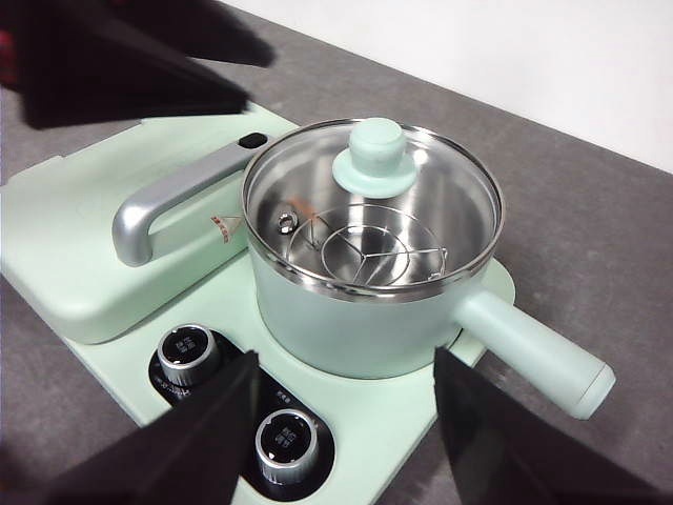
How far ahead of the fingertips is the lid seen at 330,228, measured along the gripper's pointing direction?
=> 0.217 m more.
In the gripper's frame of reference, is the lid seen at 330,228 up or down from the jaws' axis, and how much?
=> Move 0.036 m down.
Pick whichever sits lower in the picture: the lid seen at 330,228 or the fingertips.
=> The fingertips are lower in the picture.
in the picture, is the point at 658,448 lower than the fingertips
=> Yes.
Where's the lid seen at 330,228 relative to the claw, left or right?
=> I'd say left.
